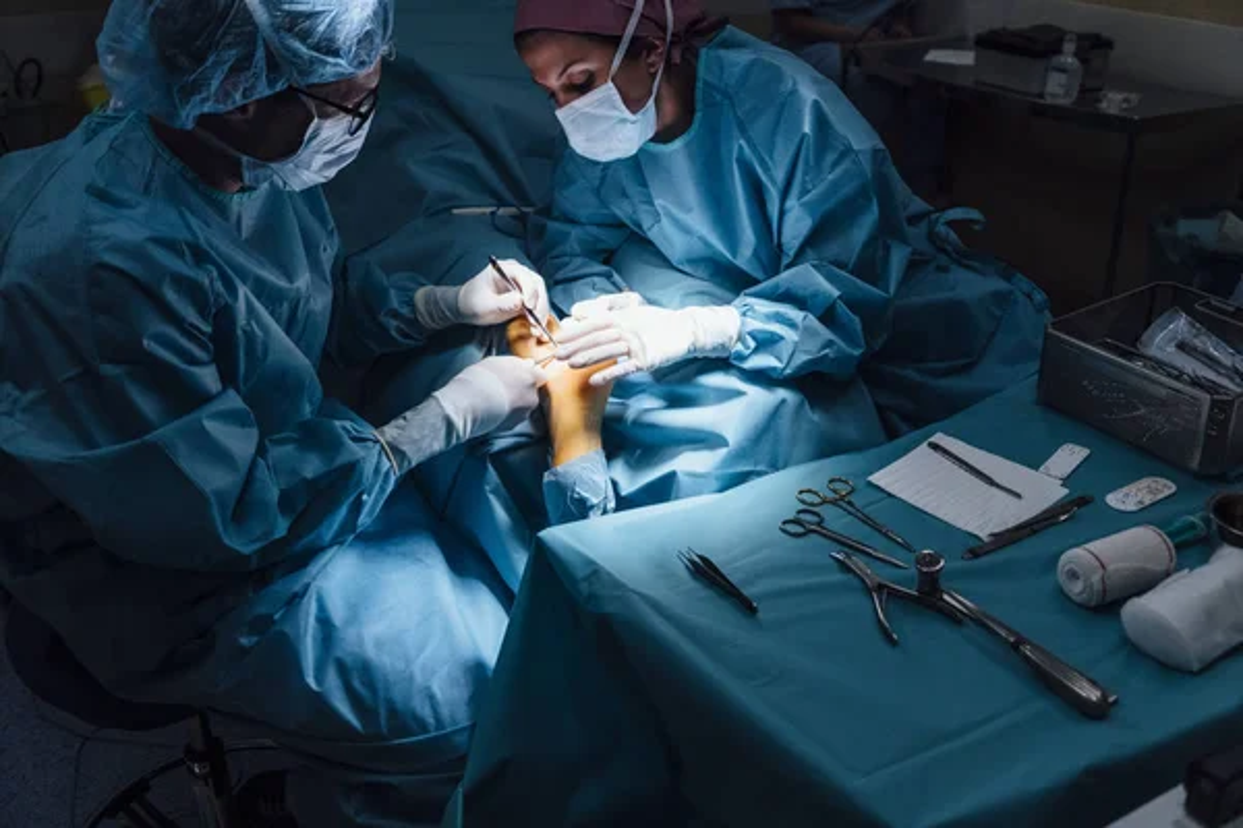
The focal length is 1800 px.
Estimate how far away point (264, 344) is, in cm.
202.9
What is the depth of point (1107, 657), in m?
1.711
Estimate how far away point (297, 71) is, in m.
1.976
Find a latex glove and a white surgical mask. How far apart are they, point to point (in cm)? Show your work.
Latex glove: pixel (643, 336), depth ≈ 227.5 cm
White surgical mask: pixel (307, 158), depth ≈ 206.6 cm
Offset across the image ≈ 43.4 cm
Depth offset = 227.5 − 206.6 = 20.9 cm
Straight-line distance = √(offset across the image² + depth offset²) = √(43.4² + 20.9²) = 48.2 cm
